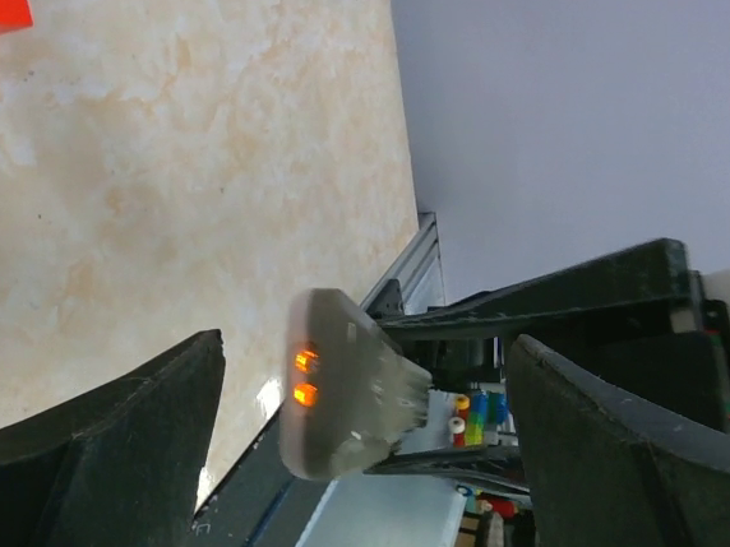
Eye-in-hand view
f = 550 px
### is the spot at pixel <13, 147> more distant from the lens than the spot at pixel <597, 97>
Nope.

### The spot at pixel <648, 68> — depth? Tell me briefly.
67.9 cm or so.

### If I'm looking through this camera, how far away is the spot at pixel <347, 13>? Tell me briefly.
About 57.8 cm from the camera.

